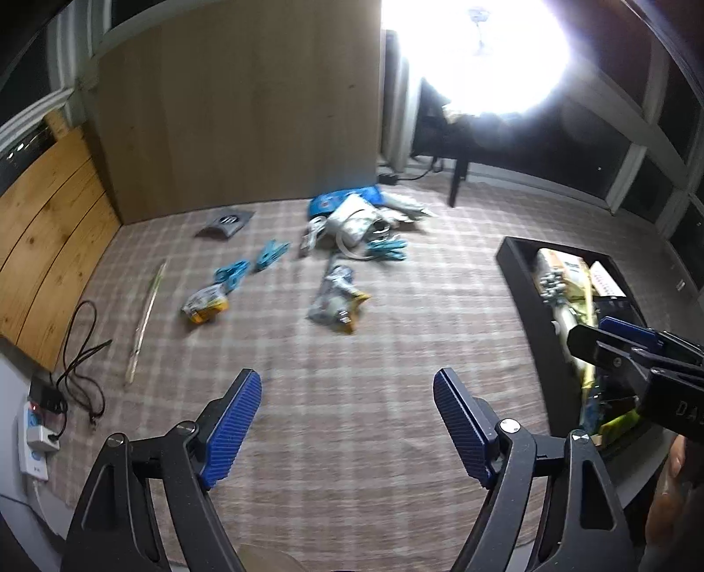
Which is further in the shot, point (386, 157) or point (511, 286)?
point (386, 157)

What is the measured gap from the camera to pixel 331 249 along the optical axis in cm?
38.4

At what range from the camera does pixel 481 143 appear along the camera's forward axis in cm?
52.8

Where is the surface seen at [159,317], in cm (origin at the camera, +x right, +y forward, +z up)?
(-25.5, 30.2, -2.4)

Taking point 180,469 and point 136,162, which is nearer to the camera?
point 180,469

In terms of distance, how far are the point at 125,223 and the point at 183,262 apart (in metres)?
0.256

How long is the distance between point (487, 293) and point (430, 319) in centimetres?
10.8

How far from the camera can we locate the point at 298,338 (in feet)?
0.978

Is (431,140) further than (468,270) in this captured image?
Yes

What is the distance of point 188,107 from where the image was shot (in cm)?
30.6

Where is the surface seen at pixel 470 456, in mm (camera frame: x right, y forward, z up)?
(39, 68, -49)

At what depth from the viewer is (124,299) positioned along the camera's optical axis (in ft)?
1.033

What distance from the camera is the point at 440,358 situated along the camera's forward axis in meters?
0.288

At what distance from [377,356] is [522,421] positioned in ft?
0.627

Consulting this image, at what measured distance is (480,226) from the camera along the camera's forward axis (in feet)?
1.446

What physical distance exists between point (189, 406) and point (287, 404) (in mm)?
111

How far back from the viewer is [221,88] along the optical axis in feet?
0.980

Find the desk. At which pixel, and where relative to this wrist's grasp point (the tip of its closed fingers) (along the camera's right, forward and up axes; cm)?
(352, 440), offset (0.5, 10.3, -9.9)
